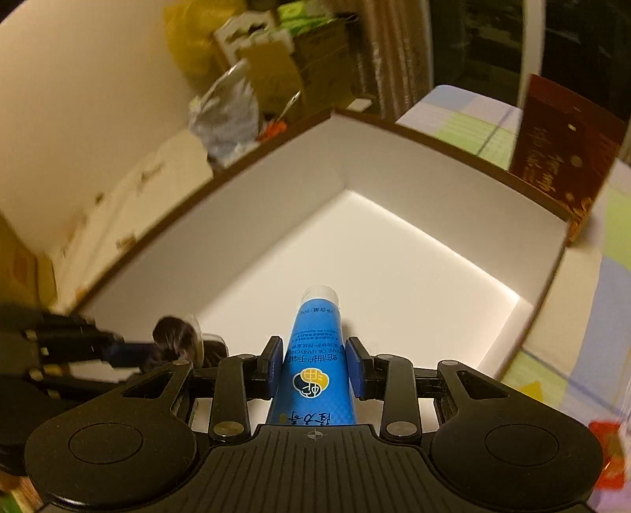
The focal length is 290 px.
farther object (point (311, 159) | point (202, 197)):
point (311, 159)
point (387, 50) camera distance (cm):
109
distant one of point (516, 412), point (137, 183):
point (137, 183)
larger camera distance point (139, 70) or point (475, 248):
point (139, 70)
